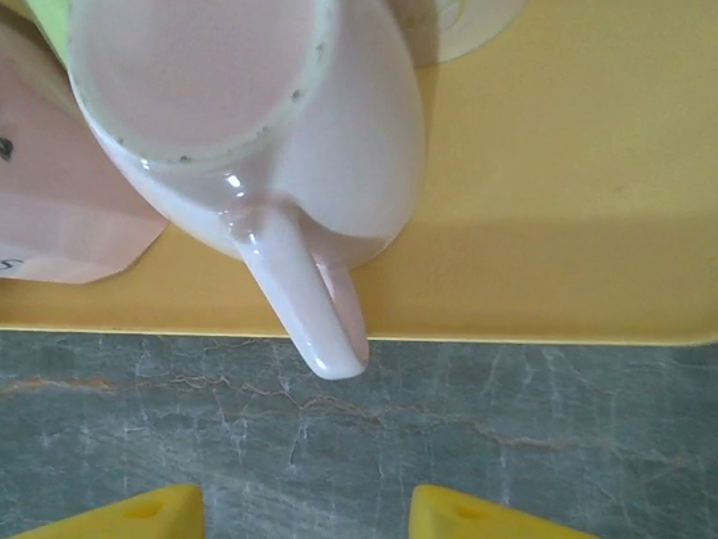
The Euclidean distance from the gripper fingertips to the mug seen at (262,120) is 6.9 centimetres.
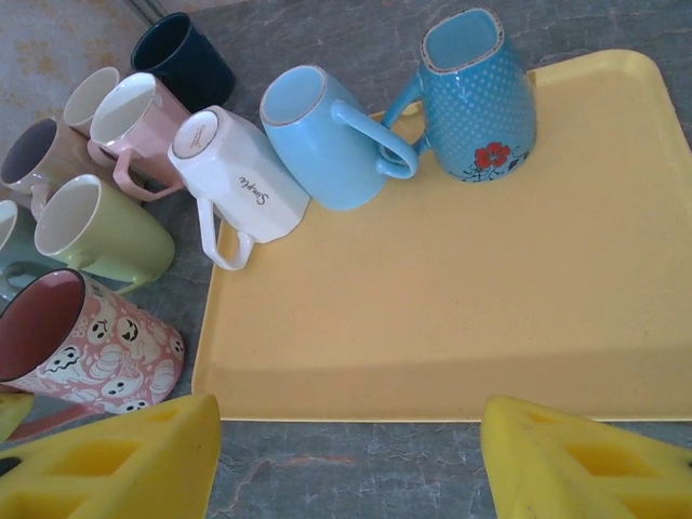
The Euclidean distance from the gripper fingertips to the light blue mug seen at (318,129) is 24.4 centimetres.
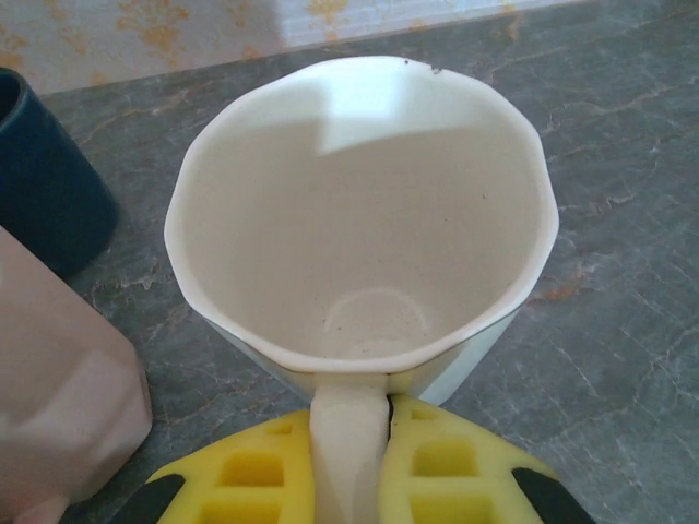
The Euclidean distance from the gripper fingertips to the dark blue mug seen at (57,204) is 20.2 centimetres.
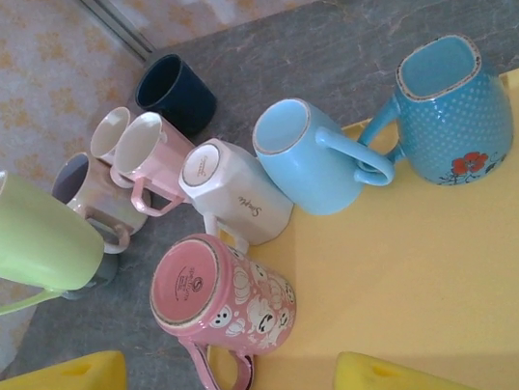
The Euclidean distance from the gripper fingertips to the beige mug seen at (83,186) is 43.5 centimetres.
